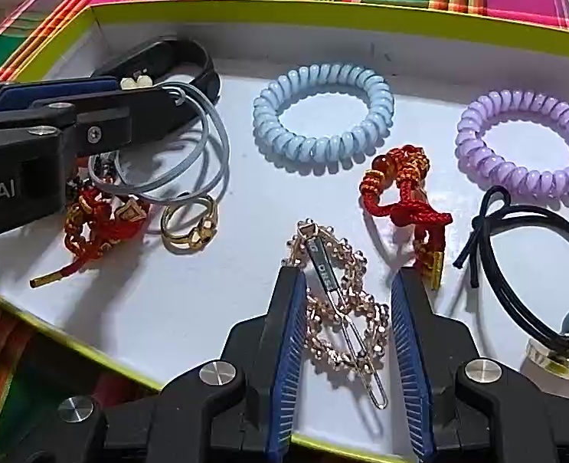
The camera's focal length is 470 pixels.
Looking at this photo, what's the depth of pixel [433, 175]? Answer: 0.157 m
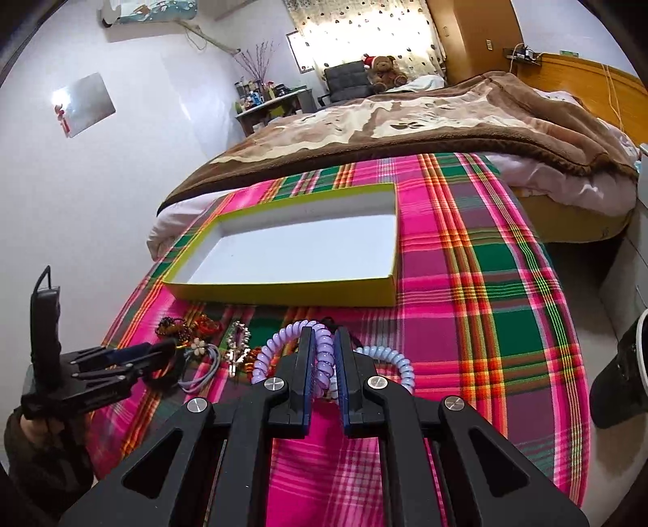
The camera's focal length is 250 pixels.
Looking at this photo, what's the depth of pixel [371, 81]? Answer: 1.852 m
